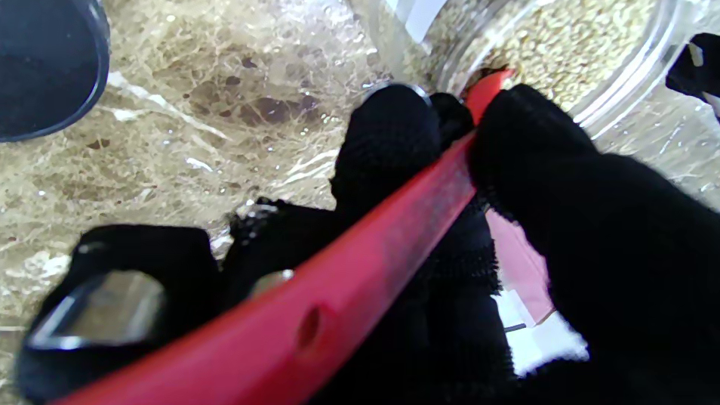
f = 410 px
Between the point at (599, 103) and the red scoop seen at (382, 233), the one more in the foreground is the red scoop seen at (382, 233).
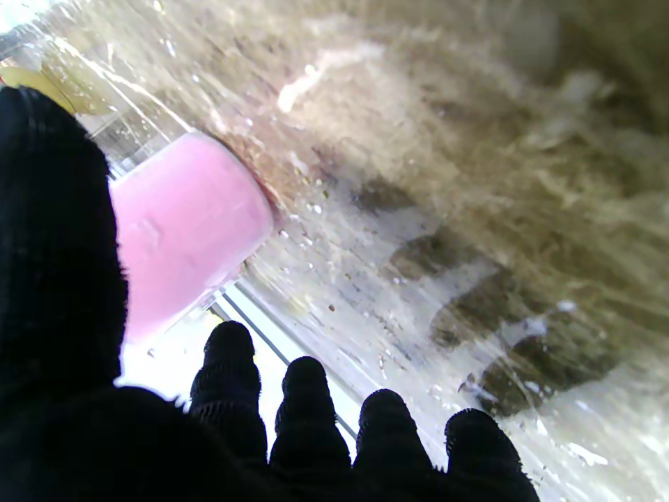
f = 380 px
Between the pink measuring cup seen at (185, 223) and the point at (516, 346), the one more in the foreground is the point at (516, 346).
